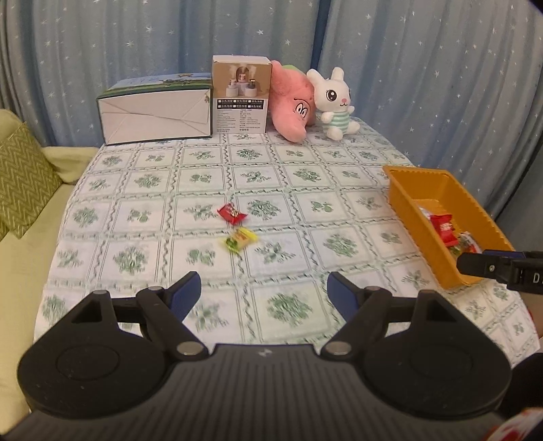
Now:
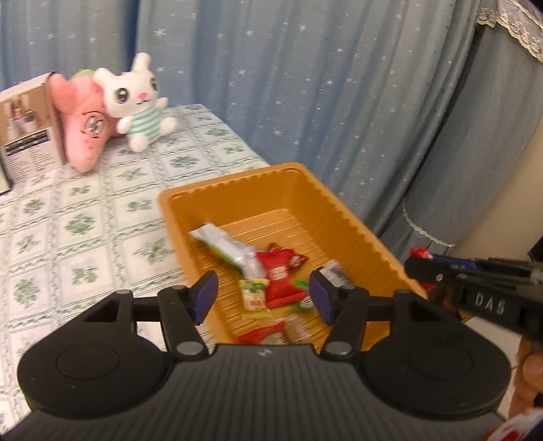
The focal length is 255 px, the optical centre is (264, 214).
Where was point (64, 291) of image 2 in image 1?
[305, 214]
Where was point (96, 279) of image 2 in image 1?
[332, 211]
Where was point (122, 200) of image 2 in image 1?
[336, 168]
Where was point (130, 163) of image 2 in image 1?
[328, 146]
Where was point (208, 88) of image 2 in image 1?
[363, 107]
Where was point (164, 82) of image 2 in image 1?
hidden
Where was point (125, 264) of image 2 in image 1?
[352, 206]
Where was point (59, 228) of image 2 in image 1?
[287, 173]
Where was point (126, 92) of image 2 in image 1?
[334, 94]
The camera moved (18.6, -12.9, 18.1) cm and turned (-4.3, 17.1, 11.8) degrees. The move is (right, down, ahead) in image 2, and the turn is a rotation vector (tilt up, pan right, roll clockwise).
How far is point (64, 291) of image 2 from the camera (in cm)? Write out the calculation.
Same point in image 1: (305, 214)
Lens distortion: too large to triangulate
Depth: about 23.0 cm
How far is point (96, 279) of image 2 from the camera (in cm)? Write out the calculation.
Same point in image 1: (332, 211)
Lens distortion: too large to triangulate
Depth: about 25.3 cm
